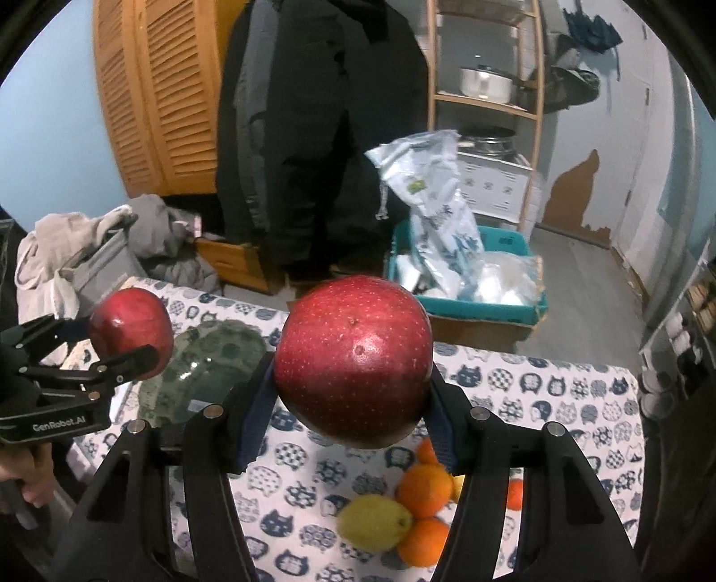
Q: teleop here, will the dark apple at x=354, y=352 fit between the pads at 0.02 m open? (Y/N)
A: N
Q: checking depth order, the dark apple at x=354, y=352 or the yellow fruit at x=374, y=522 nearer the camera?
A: The dark apple is closest.
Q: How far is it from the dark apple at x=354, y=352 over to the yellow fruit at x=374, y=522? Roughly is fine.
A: Around 0.24 m, point to point.
